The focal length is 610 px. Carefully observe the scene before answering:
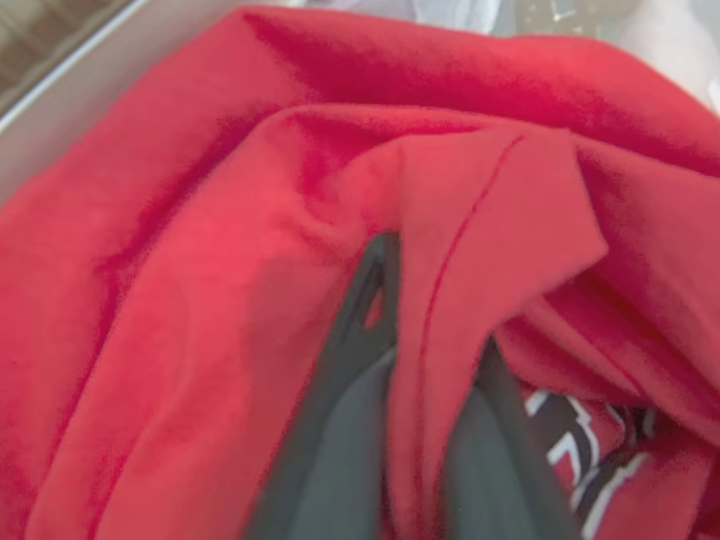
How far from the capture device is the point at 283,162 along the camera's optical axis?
0.11 meters

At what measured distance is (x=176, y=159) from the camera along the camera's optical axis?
0.11 meters

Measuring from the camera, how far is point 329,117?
108 mm

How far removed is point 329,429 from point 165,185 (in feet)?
0.20

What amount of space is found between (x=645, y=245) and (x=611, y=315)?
1.4 centimetres

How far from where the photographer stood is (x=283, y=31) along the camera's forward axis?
110mm

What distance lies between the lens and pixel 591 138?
0.10 metres

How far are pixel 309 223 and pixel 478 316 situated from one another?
36 mm

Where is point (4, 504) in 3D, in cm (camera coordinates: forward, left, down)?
(11.0, 6.2, 4.1)

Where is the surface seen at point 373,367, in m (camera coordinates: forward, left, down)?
(0.079, -0.002, 0.012)

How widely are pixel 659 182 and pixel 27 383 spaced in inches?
4.48

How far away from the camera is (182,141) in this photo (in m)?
0.11

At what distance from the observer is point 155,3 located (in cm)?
10.6

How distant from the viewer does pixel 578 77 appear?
0.10 meters

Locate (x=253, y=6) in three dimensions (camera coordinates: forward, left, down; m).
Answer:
(0.110, 0.020, -0.049)

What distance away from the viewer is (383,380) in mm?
78
